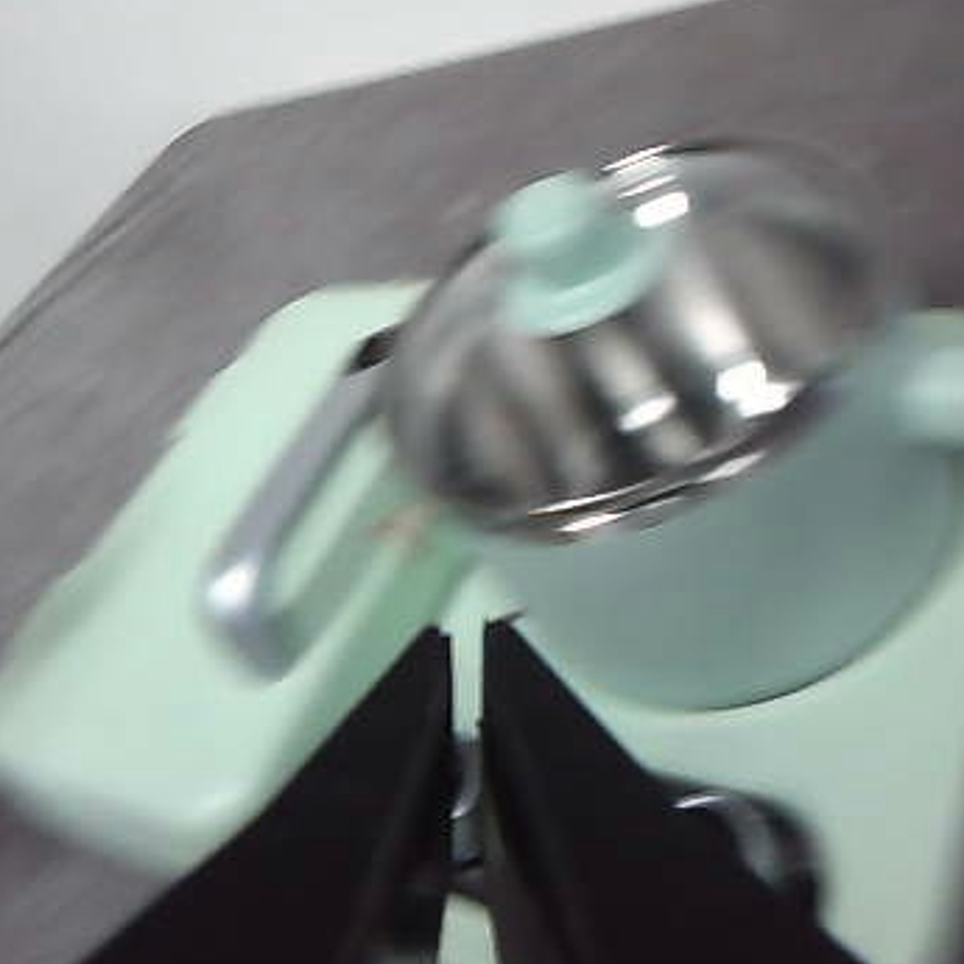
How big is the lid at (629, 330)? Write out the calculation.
Real size ≈ 15.2 cm
Opposite edges: (397, 447), (872, 209)
Size in the image = √((872 - 397)² + (447 - 209)²) = 531 px
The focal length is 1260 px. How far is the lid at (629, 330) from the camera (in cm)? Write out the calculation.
Distance from the camera = focal length × real size / size in the image = 1260 × 15.2 / 531 = 36.1 cm
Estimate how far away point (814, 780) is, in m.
0.331
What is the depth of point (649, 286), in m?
0.343
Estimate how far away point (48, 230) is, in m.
1.416
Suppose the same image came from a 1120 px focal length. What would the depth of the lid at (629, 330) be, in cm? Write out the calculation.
Distance from the camera = focal length × real size / size in the image = 1120 × 15.2 / 531 = 32.1 cm
